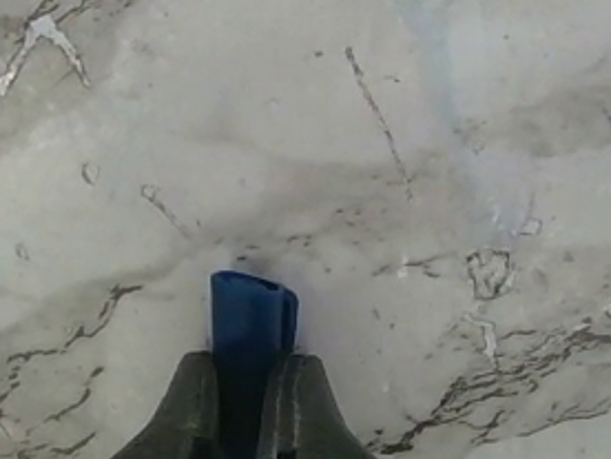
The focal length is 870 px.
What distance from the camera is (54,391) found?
15.4 centimetres

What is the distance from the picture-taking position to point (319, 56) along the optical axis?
0.139 m

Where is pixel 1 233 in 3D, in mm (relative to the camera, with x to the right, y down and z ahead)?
(-52, 1, 147)

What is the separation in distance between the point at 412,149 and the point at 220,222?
0.034 meters

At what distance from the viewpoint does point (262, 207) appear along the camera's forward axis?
145mm

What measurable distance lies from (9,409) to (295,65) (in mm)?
79

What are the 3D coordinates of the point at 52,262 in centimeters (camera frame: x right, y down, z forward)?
(-4.3, 0.6, 14.8)

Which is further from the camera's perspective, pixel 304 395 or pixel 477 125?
pixel 477 125

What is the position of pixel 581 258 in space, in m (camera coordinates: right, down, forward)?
(0.046, 0.005, 0.146)

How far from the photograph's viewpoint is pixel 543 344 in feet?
0.493

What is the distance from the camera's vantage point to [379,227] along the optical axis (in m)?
0.146

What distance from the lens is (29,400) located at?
155 mm

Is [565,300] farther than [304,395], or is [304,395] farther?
[565,300]

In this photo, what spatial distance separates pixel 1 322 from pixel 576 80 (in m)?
0.105

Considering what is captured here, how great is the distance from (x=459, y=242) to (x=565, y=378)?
31 mm

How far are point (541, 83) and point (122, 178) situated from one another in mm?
69

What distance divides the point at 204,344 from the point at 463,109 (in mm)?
59

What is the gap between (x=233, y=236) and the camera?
0.147 m

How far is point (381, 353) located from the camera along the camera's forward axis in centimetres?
15.1

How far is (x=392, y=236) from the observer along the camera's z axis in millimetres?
146
